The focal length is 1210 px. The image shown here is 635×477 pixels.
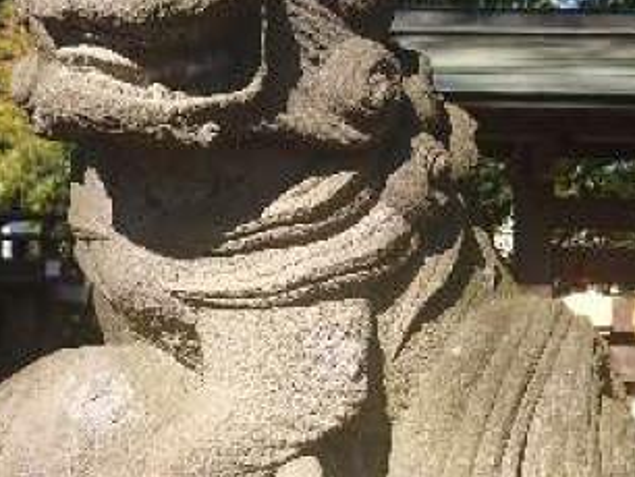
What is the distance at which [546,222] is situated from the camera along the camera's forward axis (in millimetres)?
4315

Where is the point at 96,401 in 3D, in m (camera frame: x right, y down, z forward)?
(-0.38, 0.28, 2.08)

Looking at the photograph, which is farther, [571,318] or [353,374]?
[571,318]

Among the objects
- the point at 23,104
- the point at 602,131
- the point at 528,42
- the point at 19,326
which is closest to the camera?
the point at 23,104

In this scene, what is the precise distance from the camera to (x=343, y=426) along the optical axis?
1.99 meters

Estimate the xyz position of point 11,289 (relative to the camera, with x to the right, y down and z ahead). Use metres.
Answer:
(-2.36, 0.39, 9.26)

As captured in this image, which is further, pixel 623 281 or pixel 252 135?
pixel 623 281

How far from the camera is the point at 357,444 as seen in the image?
2.14m

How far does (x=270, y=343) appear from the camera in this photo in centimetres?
198

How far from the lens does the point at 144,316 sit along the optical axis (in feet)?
6.77

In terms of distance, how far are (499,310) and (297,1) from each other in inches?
27.9

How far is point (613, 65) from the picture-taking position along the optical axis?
14.6 ft

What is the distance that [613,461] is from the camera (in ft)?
7.52

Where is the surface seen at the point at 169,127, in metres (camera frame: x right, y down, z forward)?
(-0.23, -0.17, 1.88)

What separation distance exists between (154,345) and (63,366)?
6.8 inches

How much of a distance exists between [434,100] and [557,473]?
74cm

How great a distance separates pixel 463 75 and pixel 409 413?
7.04ft

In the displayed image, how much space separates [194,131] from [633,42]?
3466 millimetres

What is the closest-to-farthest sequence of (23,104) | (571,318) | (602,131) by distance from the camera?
(23,104) → (571,318) → (602,131)

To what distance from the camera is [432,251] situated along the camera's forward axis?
7.34 feet

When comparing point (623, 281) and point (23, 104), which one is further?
point (623, 281)

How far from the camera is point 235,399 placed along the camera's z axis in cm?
196

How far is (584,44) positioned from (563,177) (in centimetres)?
346
